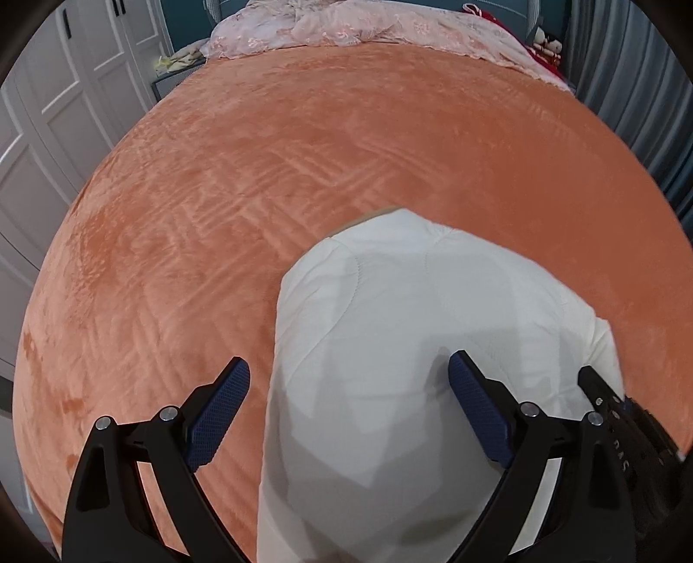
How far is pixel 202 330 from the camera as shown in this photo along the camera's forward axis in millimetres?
211

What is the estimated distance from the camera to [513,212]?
26.5 centimetres

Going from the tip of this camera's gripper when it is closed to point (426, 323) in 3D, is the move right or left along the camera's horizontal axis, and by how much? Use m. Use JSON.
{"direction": "right", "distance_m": 0.041}

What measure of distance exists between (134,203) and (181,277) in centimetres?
20.4

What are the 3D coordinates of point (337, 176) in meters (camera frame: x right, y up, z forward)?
(-0.012, 0.124, 0.299)

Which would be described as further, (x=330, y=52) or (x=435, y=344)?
(x=330, y=52)

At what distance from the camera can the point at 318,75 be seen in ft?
1.658

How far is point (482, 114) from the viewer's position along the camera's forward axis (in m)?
0.397

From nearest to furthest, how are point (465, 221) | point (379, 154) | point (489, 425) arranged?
1. point (489, 425)
2. point (465, 221)
3. point (379, 154)

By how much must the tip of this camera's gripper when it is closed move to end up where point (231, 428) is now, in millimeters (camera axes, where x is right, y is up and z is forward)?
(-90, -79, 40)

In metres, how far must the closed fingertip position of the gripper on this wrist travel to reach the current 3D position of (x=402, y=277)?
0.052

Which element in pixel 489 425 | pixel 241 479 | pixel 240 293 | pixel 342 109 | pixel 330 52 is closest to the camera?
pixel 489 425

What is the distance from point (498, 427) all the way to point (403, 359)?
0.199ft

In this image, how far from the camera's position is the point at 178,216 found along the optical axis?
282 mm

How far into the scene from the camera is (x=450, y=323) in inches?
5.17

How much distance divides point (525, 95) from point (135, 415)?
1.074m

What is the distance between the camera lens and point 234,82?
0.539 metres

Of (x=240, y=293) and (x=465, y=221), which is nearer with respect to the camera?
(x=240, y=293)

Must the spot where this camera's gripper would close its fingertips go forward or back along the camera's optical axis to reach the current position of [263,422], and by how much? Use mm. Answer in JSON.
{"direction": "forward", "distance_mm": 44}

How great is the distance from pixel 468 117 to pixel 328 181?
0.316 metres

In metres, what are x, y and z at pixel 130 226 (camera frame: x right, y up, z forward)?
(-0.307, 0.078, 0.279)

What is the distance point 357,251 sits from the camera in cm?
16.2

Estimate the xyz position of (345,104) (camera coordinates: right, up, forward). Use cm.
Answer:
(-0.3, 31.8, 40.3)

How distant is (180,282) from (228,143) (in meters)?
0.254

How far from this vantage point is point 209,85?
554 mm

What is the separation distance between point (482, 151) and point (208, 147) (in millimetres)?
435
